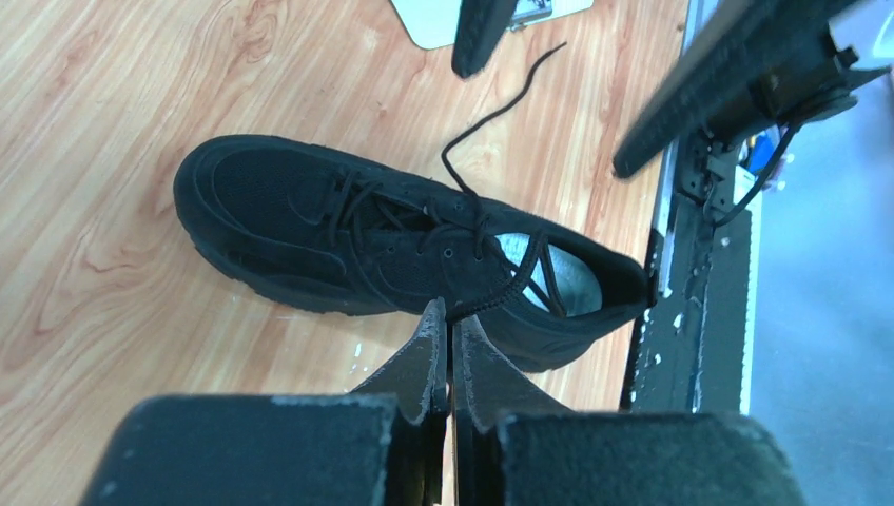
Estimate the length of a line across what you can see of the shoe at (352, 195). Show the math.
Real size ≈ 25.7 cm
Opposite edges: (191, 151), (646, 277)
Apparent size = √((646 - 191)² + (277 - 151)²) = 472 px
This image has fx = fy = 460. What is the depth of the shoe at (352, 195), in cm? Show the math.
Depth = focal length · real size / apparent size = 460 · 25.7 / 472 = 25.0 cm
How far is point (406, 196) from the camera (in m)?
0.245
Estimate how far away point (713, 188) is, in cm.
45.2
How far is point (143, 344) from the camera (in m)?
0.257
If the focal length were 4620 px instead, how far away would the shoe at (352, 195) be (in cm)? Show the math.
Depth = focal length · real size / apparent size = 4620 · 25.7 / 472 = 251.6 cm
